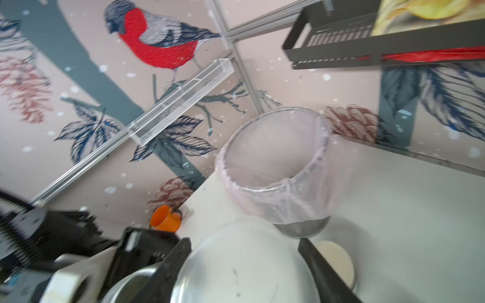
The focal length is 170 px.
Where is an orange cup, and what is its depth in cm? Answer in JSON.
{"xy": [165, 220], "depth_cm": 64.7}
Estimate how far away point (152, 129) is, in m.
0.628
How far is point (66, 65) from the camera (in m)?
0.506
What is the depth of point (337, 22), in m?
0.400
